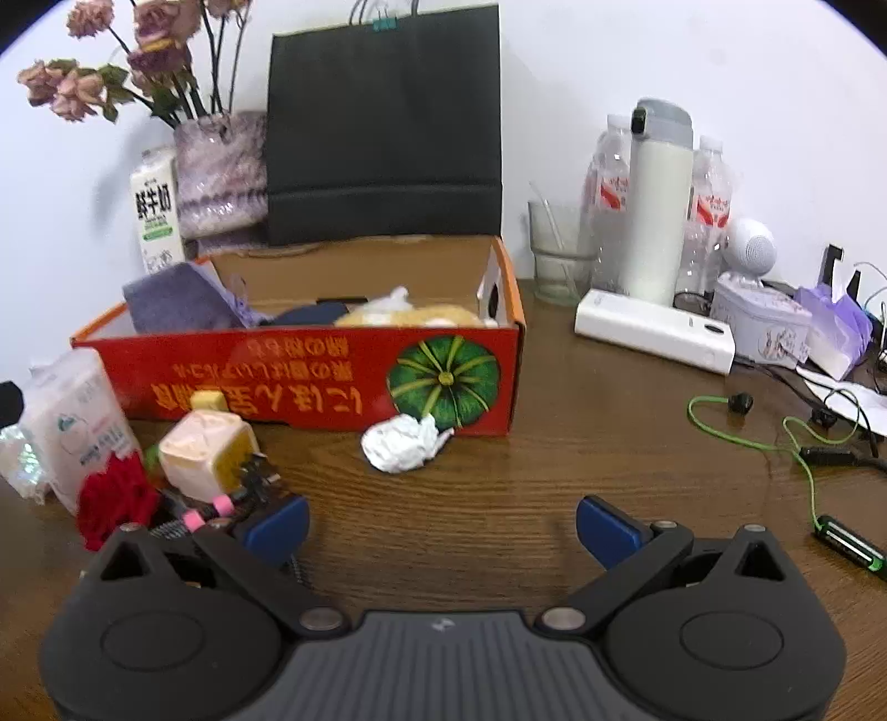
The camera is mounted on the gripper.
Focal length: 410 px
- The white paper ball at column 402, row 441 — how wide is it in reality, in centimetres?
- roughly 4.1 centimetres
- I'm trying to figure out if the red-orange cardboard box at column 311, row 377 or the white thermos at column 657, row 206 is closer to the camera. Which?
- the red-orange cardboard box
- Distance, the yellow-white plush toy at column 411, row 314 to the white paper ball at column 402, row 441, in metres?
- roughly 0.074 metres
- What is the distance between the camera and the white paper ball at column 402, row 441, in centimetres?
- roughly 21.3 centimetres
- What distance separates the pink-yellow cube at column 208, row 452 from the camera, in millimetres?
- roughly 179 millimetres
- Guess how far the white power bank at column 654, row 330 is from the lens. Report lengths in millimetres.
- roughly 320 millimetres
